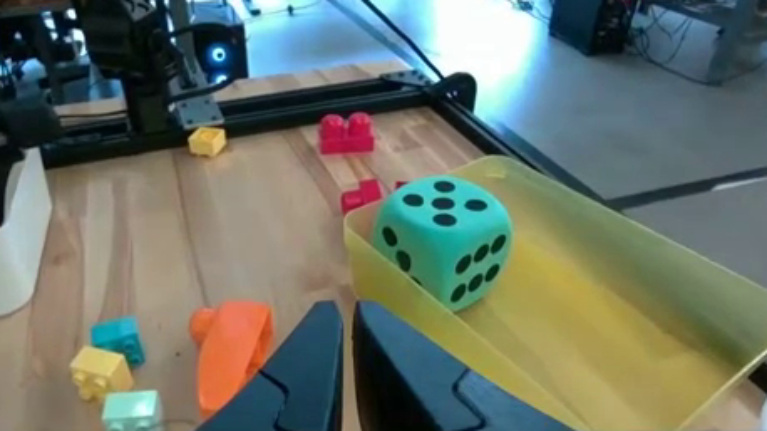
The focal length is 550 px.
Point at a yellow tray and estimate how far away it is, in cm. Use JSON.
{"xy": [617, 327], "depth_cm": 41.8}
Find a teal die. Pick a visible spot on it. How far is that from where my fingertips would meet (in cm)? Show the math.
Where the fingertips would meet: pixel (356, 331), depth: about 10.9 cm
Teal die: pixel (442, 230), depth: about 38.5 cm
Ahead = object depth - fingertip depth = 38.5 - 10.9 = 27.6 cm
Right of the fingertips: about 8.8 cm
Down from the fingertips: about -2.4 cm
Total distance = sqrt(ahead^2 + right^2 + down^2) = sqrt(27.6^2 + 8.8^2 + (-2.4)^2) = 29.1 cm
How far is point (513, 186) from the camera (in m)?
0.51
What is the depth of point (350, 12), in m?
3.87
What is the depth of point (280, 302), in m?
0.45
